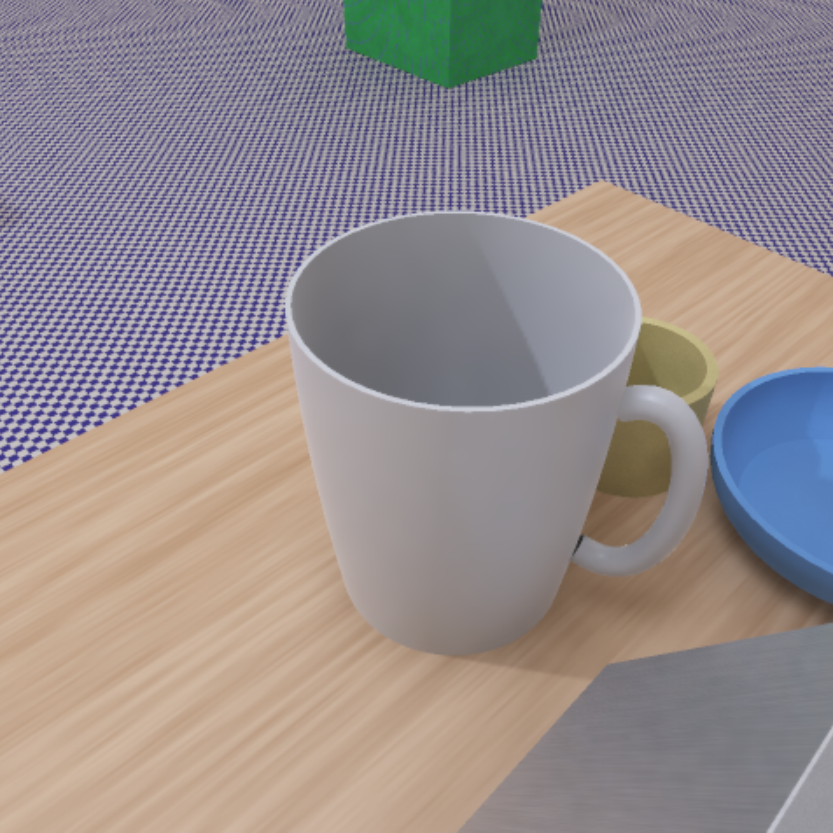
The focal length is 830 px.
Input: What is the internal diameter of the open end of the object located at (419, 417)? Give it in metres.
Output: 0.10
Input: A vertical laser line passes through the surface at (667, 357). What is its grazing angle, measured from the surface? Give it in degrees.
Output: 0
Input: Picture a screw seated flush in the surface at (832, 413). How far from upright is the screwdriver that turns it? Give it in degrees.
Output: 56
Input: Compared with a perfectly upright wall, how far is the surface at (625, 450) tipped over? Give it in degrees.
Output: 0
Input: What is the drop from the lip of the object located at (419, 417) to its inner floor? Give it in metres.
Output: 0.11
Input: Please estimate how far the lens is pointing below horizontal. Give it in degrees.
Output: 42
